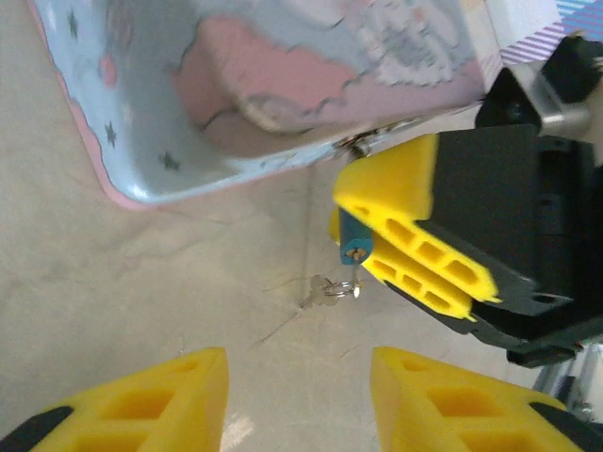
Q1. What does the arm have to do, in the gripper's frame, to bring its fingertips to the padlock near (355, 247)? (in meters)
A1. 0.022 right, 0.004 up, 0.055 forward

Q2. I'd like the distance from the camera to the key near (321, 288). (in meters) Just the number.
A2. 0.179

Q3. Estimate how far the key near (321, 288) sits to the left or right of the gripper tips. (in meters)
A3. 0.012 right

